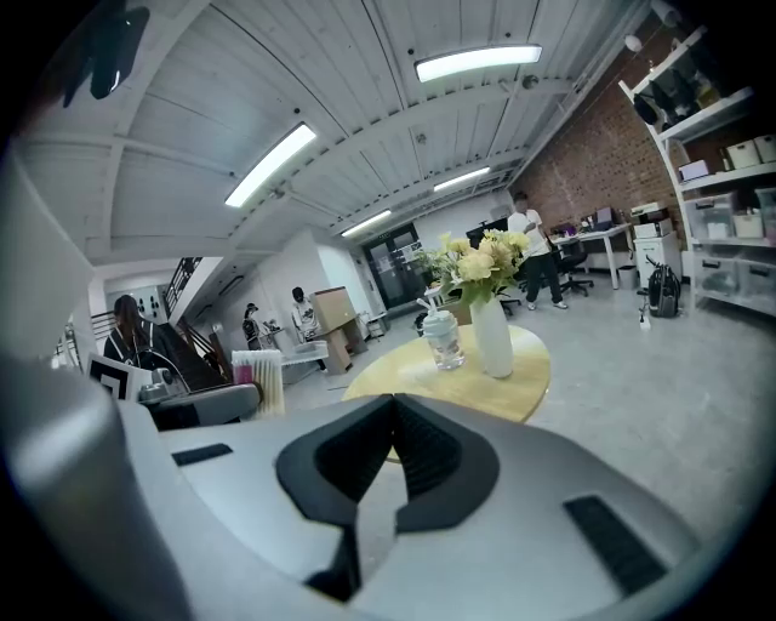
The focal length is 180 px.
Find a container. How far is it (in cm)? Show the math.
Position in the image: (440, 326)
Opposite edges: (429, 344), (458, 336)
Size in the image = √((458 - 429)² + (344 - 336)²) = 30 px
True size ≈ 7.8 cm
Distance = focal length · true size / size in the image = 180 · 7.8 / 30 = 46.8 cm
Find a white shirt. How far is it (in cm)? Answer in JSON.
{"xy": [540, 249], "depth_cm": 191.6}
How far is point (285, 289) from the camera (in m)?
3.679
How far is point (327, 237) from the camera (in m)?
3.822
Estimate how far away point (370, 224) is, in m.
4.343
